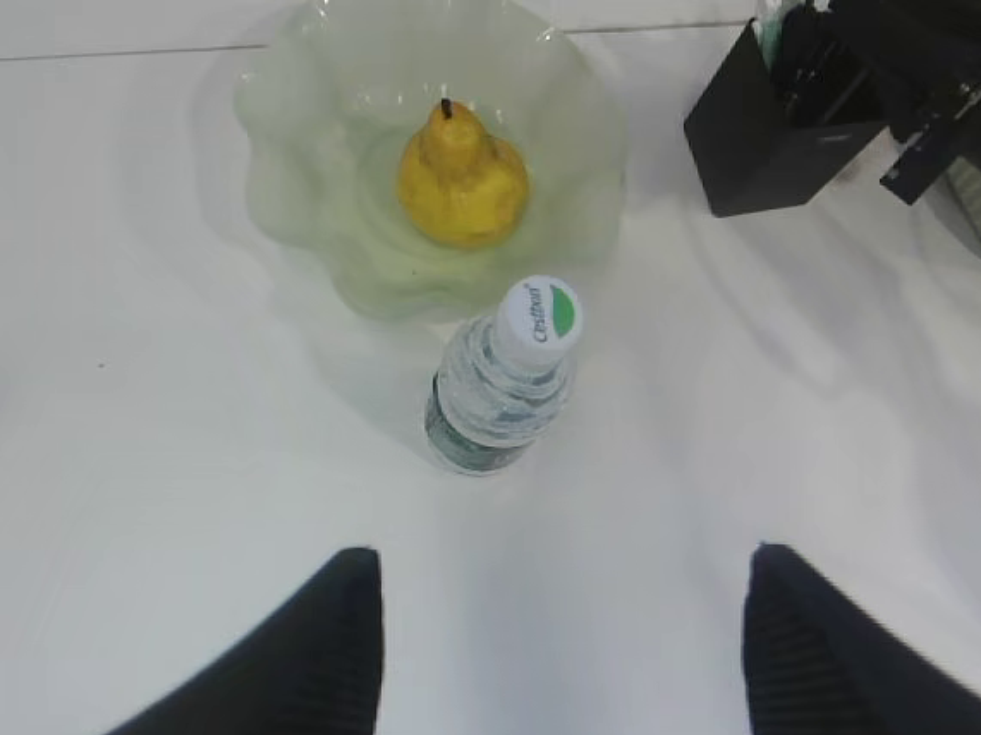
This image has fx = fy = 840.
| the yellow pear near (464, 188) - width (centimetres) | 7.3 |
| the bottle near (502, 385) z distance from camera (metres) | 0.346 |
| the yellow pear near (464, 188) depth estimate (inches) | 18.0 |
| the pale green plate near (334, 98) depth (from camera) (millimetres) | 499 |
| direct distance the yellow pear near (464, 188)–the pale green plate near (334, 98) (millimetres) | 110 |
